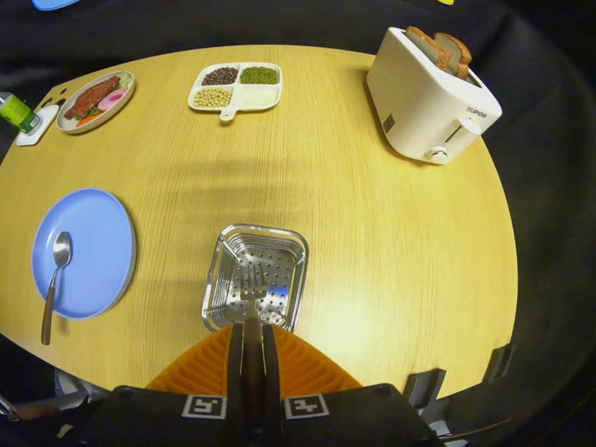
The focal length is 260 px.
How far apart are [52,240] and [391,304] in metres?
0.508

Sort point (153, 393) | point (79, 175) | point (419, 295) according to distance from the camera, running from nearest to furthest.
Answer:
point (153, 393) < point (419, 295) < point (79, 175)

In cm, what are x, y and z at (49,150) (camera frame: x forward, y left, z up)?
(34.0, 52.8, 19.4)

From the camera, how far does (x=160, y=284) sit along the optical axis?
10.97 inches

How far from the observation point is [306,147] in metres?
0.357

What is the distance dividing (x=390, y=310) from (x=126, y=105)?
2.020ft

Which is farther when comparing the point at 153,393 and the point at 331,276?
the point at 331,276

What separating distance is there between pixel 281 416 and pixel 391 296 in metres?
0.259

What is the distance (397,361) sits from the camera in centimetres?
25.7

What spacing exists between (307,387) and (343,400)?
1.9 cm

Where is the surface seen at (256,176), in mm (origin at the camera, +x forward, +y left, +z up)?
(338, 54, 72)

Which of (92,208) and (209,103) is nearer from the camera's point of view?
(92,208)

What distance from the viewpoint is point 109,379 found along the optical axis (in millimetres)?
217

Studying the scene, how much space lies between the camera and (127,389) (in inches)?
2.15

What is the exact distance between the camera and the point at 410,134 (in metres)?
0.293

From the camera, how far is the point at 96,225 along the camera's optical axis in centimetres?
29.0

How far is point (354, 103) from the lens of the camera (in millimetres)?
396

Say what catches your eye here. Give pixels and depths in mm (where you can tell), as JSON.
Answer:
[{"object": "blue plate", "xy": [100, 250], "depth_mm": 280}, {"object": "toaster", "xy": [426, 105], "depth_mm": 241}, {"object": "food plate", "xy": [95, 101], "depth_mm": 361}, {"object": "bottle", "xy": [12, 109]}, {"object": "spoon", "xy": [55, 281], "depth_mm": 246}, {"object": "wire cutlery holder", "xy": [288, 246]}]
